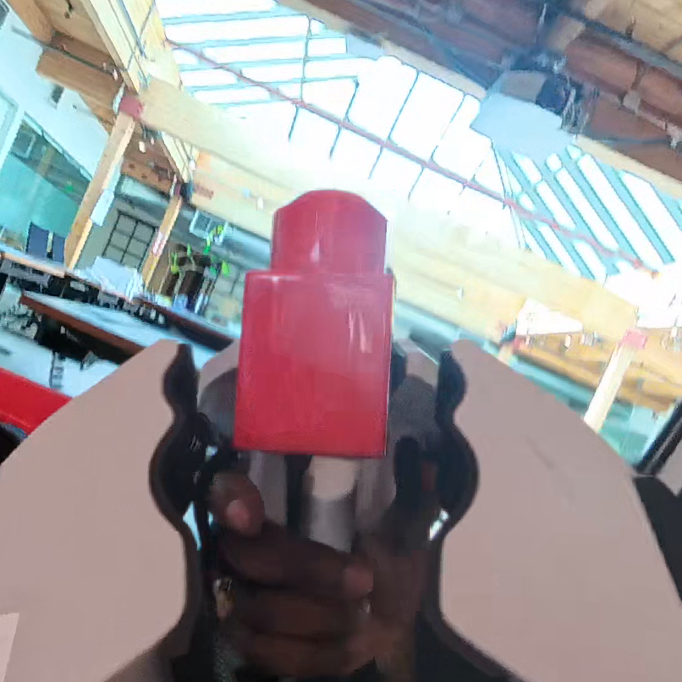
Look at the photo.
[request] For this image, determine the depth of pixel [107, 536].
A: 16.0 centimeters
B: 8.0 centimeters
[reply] B
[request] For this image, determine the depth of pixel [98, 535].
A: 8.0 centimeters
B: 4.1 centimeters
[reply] A
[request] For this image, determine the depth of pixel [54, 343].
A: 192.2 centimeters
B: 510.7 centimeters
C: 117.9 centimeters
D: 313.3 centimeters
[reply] A
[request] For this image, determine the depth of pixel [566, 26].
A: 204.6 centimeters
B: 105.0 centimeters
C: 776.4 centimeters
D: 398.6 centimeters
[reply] D
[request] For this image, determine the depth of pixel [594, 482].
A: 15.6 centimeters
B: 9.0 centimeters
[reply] B
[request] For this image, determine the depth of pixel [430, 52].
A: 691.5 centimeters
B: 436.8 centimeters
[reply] B
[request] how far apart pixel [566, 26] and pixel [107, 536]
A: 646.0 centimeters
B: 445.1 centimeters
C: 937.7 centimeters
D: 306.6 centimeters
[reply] B
